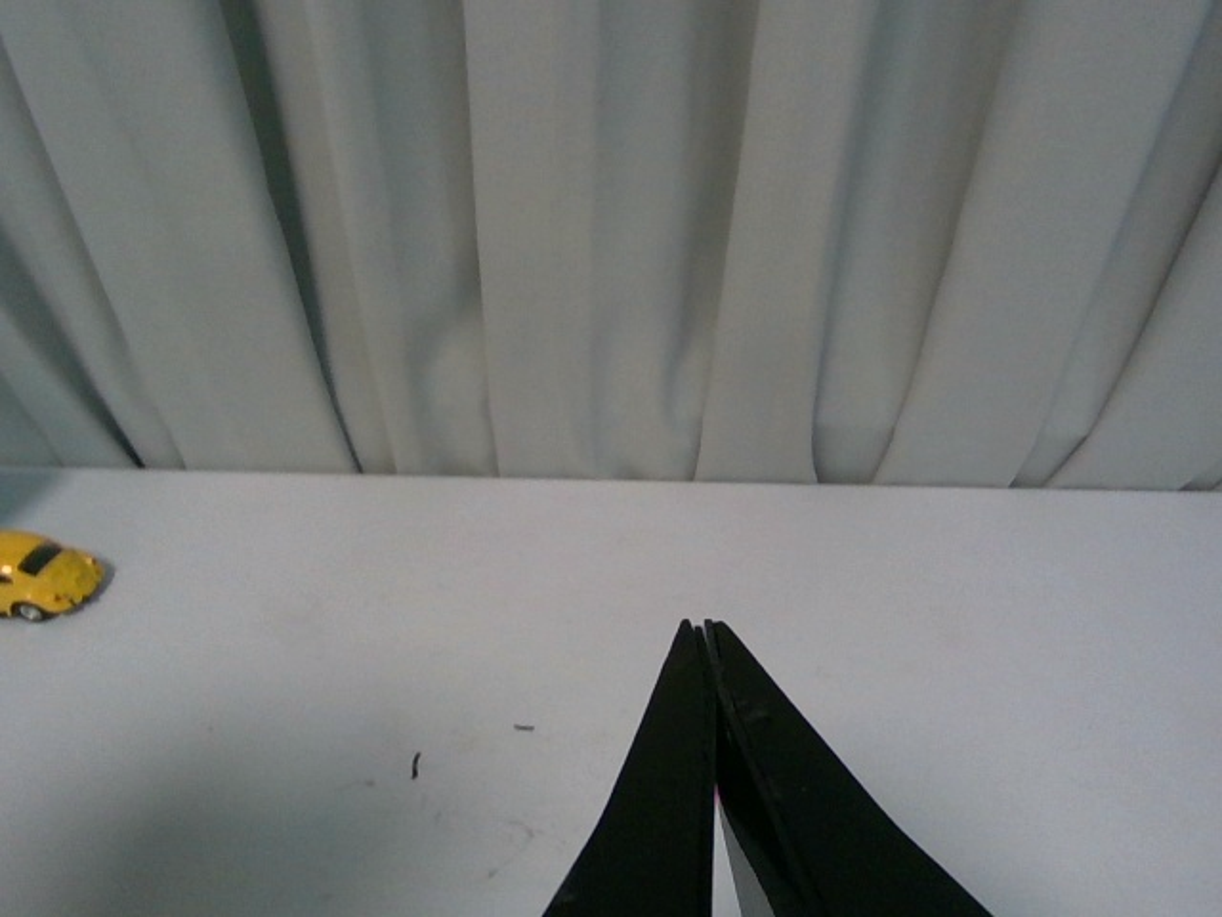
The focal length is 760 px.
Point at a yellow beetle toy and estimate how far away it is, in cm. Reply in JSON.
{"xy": [46, 575], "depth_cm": 43.2}
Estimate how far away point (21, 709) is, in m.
0.40
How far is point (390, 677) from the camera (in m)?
0.41
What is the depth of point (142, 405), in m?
0.54
